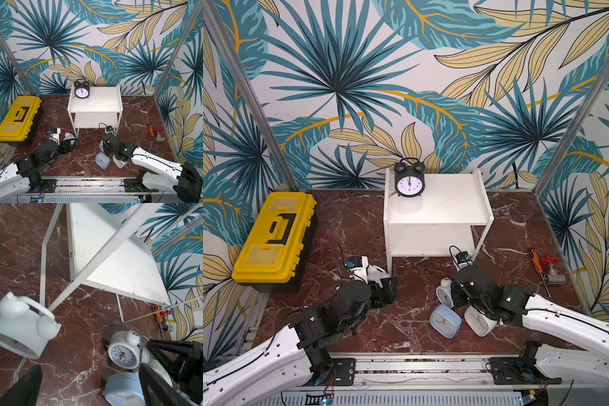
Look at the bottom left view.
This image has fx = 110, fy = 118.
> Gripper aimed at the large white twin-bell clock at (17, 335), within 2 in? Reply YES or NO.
NO
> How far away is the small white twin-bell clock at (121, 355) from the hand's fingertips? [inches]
I estimate 9.6 in.
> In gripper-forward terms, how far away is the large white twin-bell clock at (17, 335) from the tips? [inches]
2.0 in forward.
